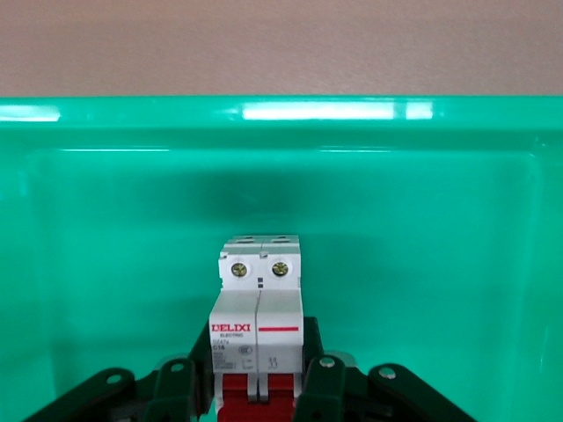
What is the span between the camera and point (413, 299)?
0.648ft

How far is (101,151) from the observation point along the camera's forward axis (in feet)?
0.62

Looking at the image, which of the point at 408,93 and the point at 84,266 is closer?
the point at 408,93

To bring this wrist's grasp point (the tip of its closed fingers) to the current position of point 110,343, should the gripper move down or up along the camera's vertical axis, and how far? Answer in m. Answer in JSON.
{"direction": "down", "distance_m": 0.023}

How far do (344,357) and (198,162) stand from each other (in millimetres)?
138

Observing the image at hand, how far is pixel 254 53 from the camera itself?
6.96 inches

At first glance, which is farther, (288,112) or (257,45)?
(257,45)

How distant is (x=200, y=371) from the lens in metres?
0.12

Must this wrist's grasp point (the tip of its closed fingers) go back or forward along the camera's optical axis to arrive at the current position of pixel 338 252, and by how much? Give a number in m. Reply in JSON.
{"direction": "forward", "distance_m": 0.030}

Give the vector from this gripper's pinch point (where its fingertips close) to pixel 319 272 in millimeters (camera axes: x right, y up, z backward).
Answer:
(32, 25, -33)

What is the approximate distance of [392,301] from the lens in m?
0.20

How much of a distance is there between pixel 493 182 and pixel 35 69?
25.6cm

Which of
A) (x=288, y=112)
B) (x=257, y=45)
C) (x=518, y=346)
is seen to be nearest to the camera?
(x=288, y=112)

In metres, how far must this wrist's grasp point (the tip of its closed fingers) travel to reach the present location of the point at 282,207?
0.07

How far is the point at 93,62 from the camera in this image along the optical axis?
0.594 ft

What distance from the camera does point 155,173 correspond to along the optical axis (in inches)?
7.47

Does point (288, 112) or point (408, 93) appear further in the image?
point (408, 93)

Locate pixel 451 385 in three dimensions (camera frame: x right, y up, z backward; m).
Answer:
(0.103, -0.107, -0.207)

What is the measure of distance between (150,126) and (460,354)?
0.22 m

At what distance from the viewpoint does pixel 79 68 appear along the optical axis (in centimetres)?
18.2

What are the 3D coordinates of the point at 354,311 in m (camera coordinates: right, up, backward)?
(0.042, -0.059, -0.201)

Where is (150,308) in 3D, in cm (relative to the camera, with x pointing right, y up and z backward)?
(-8.1, -5.8, -20.6)

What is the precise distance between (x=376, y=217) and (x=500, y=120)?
0.243ft

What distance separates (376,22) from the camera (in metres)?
0.17

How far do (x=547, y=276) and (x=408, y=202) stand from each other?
85 mm

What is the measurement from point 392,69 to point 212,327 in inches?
5.97

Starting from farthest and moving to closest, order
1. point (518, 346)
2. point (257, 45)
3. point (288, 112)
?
1. point (518, 346)
2. point (257, 45)
3. point (288, 112)
